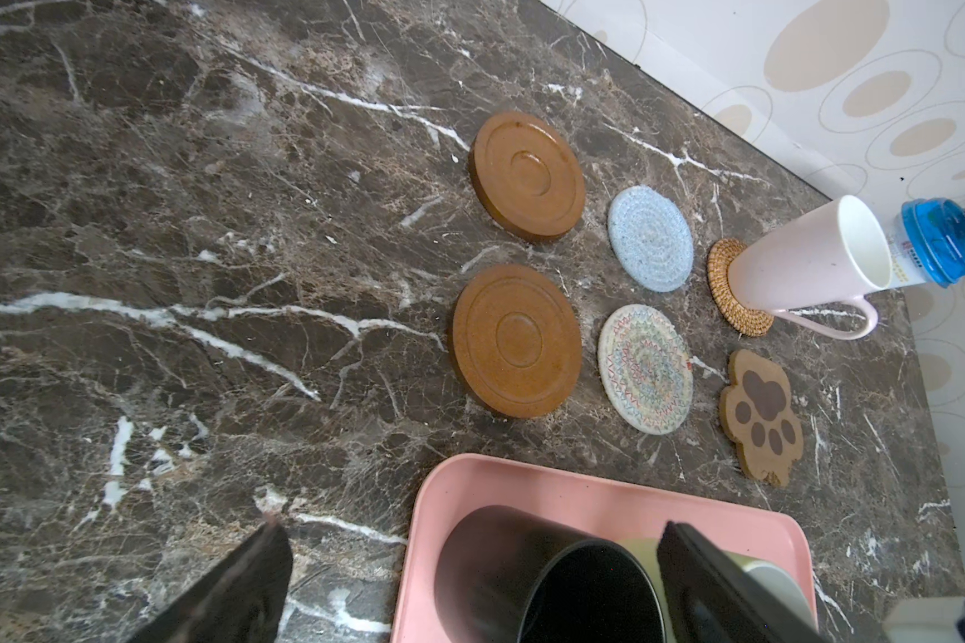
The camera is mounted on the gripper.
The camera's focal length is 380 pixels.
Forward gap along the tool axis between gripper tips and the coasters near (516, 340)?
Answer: ~7.3 inches
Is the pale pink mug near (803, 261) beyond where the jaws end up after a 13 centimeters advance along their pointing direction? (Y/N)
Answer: Y
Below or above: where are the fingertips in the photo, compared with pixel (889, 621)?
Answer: Above
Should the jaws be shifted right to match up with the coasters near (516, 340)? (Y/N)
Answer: Y
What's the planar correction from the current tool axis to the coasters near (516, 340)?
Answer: Right 1.2 inches, down 1.7 inches
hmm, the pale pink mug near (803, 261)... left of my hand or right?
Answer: Right
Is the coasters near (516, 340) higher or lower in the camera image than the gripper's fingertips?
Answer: Higher
